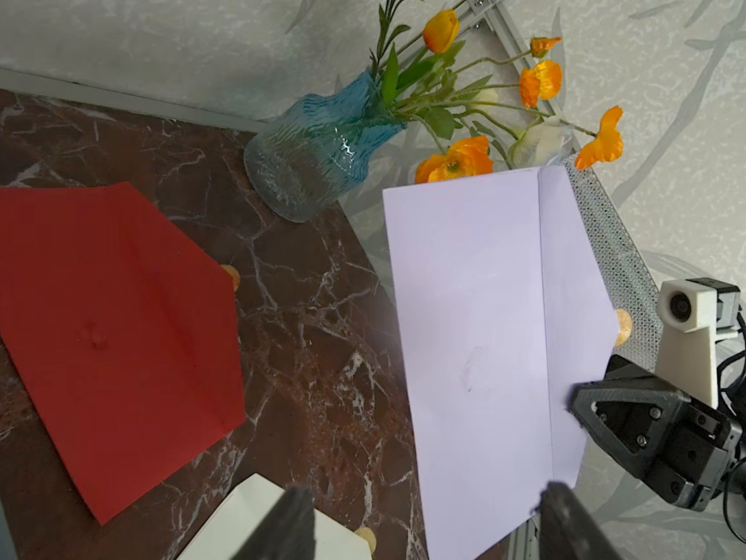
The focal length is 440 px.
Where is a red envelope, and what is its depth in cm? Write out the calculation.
Location: (107, 299)
Endpoints: (58, 189), (191, 460)
Span in pixels = sqrt((191 - 58)^2 + (460 - 189)^2) = 302 px
Physical span ≈ 22.0 cm
Depth = focal length * physical span / span in pixels = 440 * 22.0 / 302 = 32.1 cm
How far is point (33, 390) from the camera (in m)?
0.27
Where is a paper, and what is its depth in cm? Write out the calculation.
Location: (509, 327)
Endpoints: (489, 175), (533, 513)
Span in pixels = sqrt((533 - 489)^2 + (513 - 175)^2) = 341 px
Physical span ≈ 22.4 cm
Depth = focal length * physical span / span in pixels = 440 * 22.4 / 341 = 28.9 cm
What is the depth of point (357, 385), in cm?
55.7
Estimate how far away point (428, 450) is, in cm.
24.5
